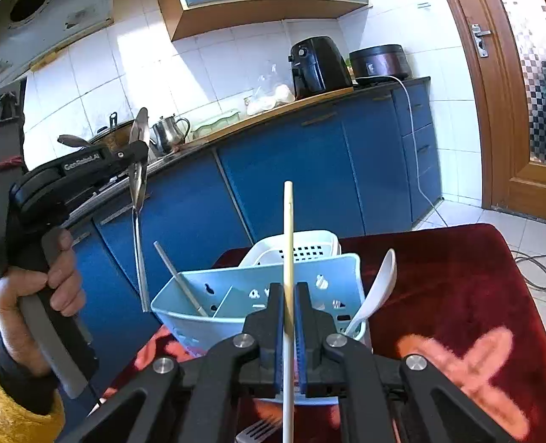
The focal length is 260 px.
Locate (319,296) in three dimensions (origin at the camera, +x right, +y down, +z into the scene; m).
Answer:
(0.041, 0.067, 0.221)

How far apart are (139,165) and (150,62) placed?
1.05 metres

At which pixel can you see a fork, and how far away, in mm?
(258, 433), 188 mm

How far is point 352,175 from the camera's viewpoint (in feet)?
3.14

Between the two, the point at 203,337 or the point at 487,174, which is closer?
the point at 203,337

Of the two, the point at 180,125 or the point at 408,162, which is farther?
the point at 408,162

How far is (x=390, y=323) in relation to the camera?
0.27 metres

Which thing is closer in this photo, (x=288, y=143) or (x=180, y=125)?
(x=288, y=143)

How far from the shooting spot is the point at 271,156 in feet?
2.52

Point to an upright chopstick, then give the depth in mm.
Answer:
(288, 236), 136 mm

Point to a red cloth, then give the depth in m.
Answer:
(455, 270), 0.293 m

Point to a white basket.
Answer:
(311, 242)

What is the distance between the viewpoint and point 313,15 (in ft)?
3.85

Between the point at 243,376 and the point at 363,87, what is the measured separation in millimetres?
1087

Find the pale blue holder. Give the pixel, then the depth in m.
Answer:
(218,291), 0.260 m

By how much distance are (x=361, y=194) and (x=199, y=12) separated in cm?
100.8

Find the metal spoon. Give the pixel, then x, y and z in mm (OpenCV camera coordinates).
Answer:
[139, 202], at (-126, -18, 222)

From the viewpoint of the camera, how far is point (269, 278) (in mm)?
231

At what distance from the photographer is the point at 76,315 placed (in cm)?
13.8

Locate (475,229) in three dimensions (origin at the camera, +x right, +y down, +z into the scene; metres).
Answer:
(0.341, 0.012, 0.340)

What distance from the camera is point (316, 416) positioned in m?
0.20

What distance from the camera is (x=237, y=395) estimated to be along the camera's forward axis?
2.48 inches

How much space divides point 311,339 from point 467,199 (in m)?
1.67
